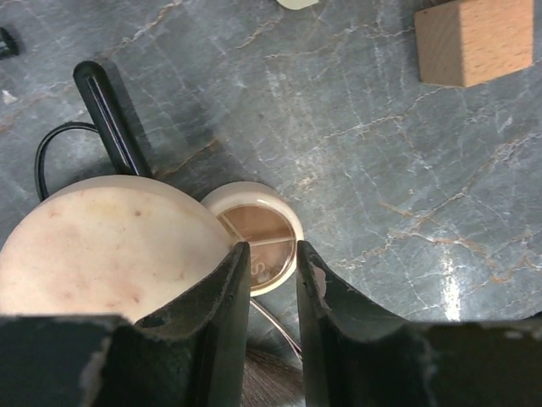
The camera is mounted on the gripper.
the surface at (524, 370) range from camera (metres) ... 0.030
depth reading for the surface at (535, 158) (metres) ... 0.190
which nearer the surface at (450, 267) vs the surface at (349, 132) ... surface at (349, 132)
